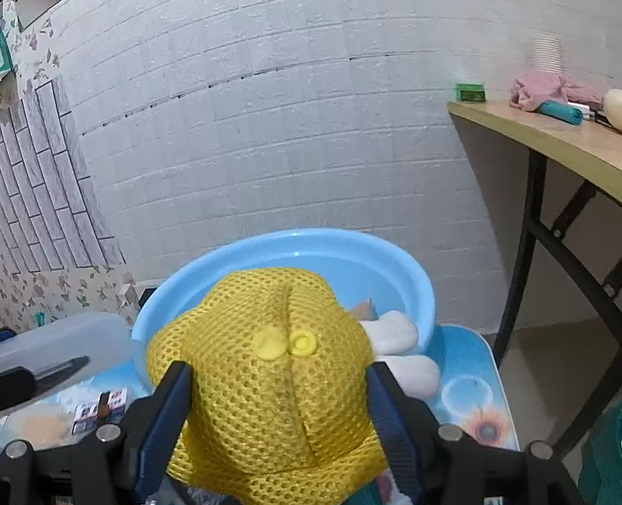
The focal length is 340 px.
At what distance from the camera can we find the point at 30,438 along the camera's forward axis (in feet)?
0.772

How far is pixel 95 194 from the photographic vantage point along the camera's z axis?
779 mm

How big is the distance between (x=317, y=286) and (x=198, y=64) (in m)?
0.674

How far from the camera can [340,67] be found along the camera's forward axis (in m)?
0.608

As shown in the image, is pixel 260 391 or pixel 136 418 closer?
pixel 136 418

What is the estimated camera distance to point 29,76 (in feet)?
1.944

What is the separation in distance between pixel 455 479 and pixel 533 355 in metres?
1.072

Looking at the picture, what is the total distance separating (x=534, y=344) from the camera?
2.884 feet

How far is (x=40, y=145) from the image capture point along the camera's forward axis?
0.701 m

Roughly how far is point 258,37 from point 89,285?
91.5 centimetres

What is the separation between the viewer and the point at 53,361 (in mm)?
132

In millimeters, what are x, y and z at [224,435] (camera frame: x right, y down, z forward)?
(-28, 61, 97)

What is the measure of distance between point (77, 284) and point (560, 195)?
4.795 feet

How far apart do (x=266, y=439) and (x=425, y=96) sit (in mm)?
702

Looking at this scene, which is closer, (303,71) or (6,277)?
(303,71)

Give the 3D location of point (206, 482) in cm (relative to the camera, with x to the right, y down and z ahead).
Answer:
(-3.7, 8.4, 9.8)

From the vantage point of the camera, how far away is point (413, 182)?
71.7 centimetres

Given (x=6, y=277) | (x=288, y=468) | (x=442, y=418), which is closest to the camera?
(x=288, y=468)

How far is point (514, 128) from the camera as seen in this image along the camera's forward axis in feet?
1.203

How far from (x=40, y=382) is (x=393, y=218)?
29.00 inches

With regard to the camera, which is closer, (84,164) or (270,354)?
(270,354)

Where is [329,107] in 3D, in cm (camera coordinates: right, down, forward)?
(4.4, -30.2, 65.2)

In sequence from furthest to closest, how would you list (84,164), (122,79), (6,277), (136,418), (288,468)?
(6,277) > (84,164) > (122,79) > (288,468) > (136,418)
